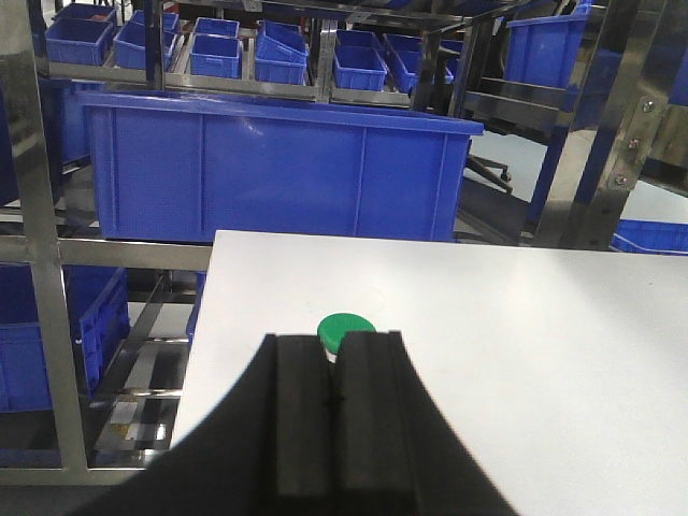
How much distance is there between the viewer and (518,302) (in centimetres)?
51.6

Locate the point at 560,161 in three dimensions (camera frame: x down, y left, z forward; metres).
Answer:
(-0.089, -0.285, 0.661)

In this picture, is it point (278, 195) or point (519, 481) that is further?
point (278, 195)

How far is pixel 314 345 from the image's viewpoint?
10.7 cm

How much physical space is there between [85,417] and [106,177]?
1.331 feet

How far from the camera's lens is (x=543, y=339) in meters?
0.464

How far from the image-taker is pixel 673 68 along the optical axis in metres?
0.643

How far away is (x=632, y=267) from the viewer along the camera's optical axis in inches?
23.91

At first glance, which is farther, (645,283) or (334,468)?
(645,283)

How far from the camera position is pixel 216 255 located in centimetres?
53.0

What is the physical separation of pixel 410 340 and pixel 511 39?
32.42 inches

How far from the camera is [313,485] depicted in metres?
0.075

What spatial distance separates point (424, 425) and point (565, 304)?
1.617 ft

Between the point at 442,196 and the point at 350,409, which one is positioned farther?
the point at 442,196

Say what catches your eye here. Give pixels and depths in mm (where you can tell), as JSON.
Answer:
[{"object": "large blue bin", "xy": [281, 173], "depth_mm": 631}, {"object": "white table", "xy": [516, 344], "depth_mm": 452}, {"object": "green button", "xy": [346, 328]}, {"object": "steel rack", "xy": [38, 247], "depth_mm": 640}]

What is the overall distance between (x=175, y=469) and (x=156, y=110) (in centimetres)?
57.1

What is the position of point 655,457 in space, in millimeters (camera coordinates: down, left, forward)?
(148, -215, 353)

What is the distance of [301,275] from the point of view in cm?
51.7
